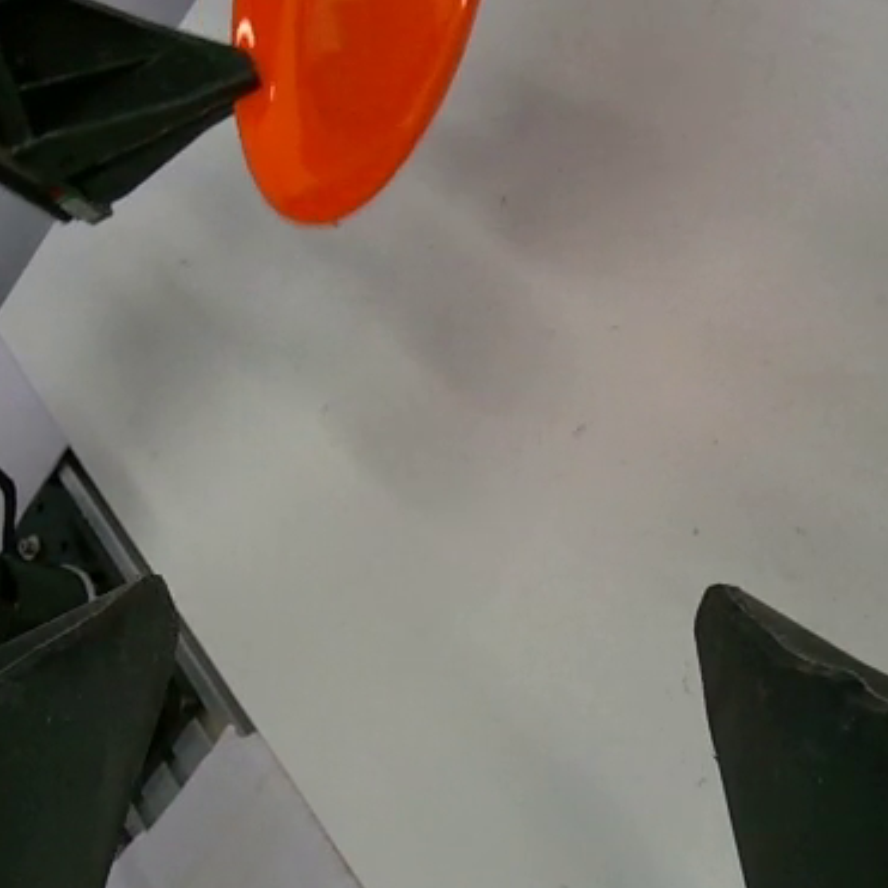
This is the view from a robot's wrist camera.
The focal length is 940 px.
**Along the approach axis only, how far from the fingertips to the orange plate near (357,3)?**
roughly 23.6 cm

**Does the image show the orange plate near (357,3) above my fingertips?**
yes

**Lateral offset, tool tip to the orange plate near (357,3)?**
3.3 cm to the left

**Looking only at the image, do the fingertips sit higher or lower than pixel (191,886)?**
higher

